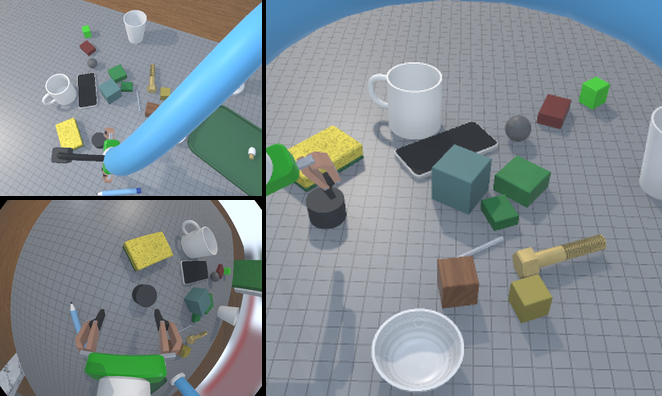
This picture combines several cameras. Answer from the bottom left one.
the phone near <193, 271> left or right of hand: Right
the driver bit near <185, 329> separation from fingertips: 0.22 metres
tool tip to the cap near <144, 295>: 0.05 metres
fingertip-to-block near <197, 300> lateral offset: 0.17 metres right
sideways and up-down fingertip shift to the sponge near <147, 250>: 0.04 metres right and 0.10 metres up
